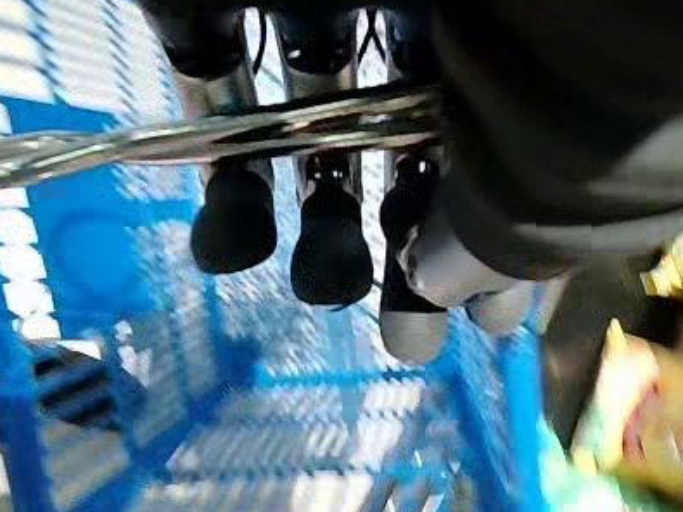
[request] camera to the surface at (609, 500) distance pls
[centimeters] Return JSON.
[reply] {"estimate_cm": 56.7}
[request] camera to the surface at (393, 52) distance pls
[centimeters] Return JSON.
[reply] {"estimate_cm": 10.8}
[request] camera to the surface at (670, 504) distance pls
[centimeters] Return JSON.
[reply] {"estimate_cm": 55.9}
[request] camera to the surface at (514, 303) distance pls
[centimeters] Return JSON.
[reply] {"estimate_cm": 11.9}
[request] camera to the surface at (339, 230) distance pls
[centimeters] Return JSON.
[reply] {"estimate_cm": 13.1}
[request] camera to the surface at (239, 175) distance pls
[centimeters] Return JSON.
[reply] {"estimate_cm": 12.7}
